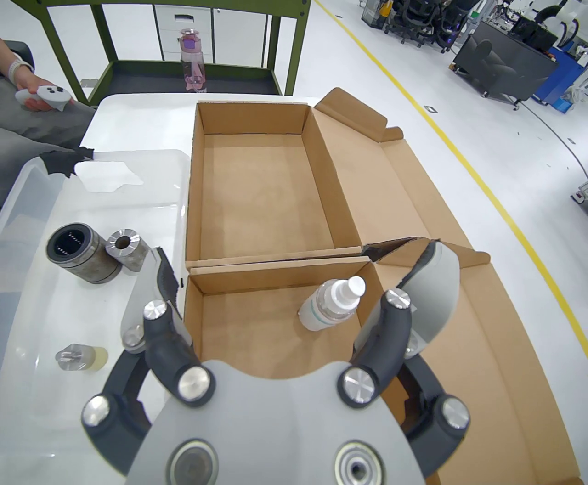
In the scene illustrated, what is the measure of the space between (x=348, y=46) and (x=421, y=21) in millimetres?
1628

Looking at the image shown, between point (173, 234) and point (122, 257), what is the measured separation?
0.083 m

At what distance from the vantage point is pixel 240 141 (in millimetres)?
444

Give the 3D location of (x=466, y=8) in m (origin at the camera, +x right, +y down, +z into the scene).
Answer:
(2.629, -3.298, 2.770)

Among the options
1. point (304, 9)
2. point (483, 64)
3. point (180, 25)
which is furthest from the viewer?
point (483, 64)

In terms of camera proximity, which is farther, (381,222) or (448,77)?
(448,77)

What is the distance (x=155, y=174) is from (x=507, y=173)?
249.8 cm

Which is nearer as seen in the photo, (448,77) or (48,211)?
(48,211)

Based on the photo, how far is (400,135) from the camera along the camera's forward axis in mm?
521

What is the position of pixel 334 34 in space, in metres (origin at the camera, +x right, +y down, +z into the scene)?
(0.605, -2.557, 2.673)

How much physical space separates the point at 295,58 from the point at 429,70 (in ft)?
10.267

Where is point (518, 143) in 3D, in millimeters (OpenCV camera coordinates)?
(2415, -949, 2081)

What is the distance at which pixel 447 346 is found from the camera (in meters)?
0.258

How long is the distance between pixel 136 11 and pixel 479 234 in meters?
4.032

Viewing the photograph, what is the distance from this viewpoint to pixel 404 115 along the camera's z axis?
6.015 feet

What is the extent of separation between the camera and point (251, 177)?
401 mm

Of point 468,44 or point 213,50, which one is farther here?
point 468,44

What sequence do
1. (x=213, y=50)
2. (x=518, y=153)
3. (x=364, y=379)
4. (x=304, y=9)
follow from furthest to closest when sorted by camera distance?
(x=518, y=153)
(x=213, y=50)
(x=304, y=9)
(x=364, y=379)

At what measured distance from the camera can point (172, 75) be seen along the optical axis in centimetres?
87.1

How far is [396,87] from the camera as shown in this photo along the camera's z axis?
6.984 ft

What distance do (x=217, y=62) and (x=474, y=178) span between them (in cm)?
210.9

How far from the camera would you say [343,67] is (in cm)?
215.0

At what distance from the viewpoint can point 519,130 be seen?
2.260 metres
